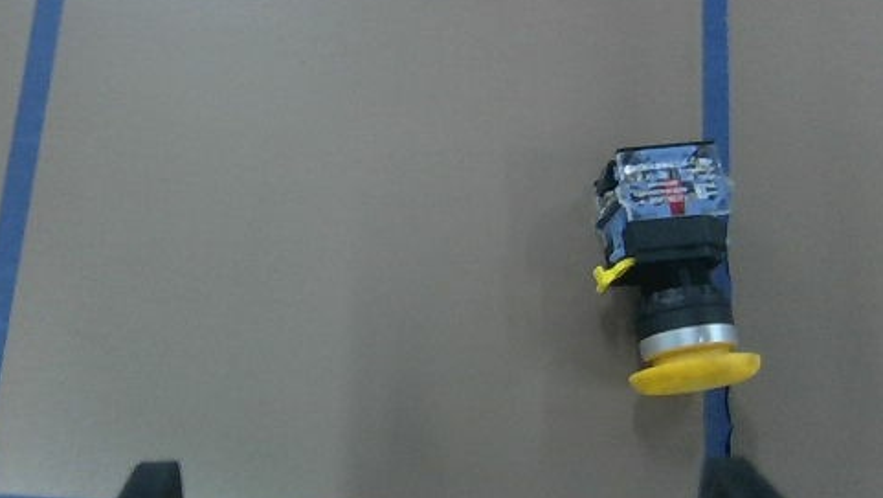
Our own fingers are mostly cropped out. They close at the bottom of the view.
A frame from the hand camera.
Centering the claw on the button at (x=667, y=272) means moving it 76 mm to the right and 18 mm up.
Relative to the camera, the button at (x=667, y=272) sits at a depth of 267 mm.
